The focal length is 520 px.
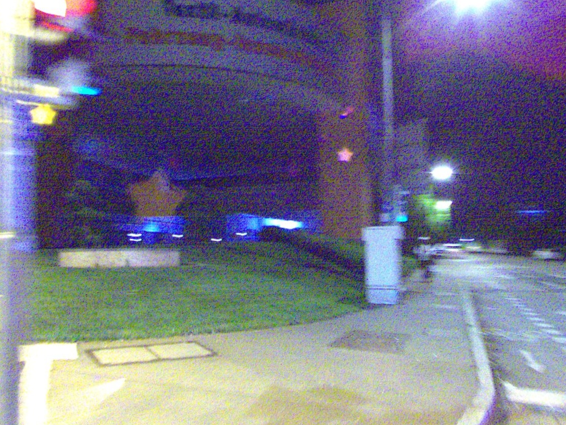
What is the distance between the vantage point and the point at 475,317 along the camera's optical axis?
10.6 meters

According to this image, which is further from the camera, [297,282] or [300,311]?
[297,282]

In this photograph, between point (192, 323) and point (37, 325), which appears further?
point (192, 323)

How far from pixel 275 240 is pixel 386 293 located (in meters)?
13.1

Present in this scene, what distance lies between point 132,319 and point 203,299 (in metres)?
1.82

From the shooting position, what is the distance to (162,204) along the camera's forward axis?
59.2 m

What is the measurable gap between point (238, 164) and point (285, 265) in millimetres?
43551

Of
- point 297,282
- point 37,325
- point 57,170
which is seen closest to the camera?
point 37,325

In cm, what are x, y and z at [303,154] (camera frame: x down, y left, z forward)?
(-597, -209, 5636)

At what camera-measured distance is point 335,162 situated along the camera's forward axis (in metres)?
39.0

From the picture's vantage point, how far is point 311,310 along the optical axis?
10.1 meters

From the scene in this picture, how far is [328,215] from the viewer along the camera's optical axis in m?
38.9

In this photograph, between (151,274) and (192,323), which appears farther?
(151,274)

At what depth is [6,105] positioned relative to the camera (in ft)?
8.96

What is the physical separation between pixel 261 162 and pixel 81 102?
57.7 meters

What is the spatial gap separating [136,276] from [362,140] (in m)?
30.2

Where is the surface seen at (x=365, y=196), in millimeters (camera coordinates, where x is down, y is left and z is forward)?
(-1026, -5831, 38250)

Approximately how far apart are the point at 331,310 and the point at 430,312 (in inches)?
91.1

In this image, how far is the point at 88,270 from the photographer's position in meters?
10.5

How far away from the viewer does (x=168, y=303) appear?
900cm

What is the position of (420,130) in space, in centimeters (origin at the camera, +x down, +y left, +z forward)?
(-270, -468, 1870)

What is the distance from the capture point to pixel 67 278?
9.79 metres

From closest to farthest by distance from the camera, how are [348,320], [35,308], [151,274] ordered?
1. [35,308]
2. [348,320]
3. [151,274]
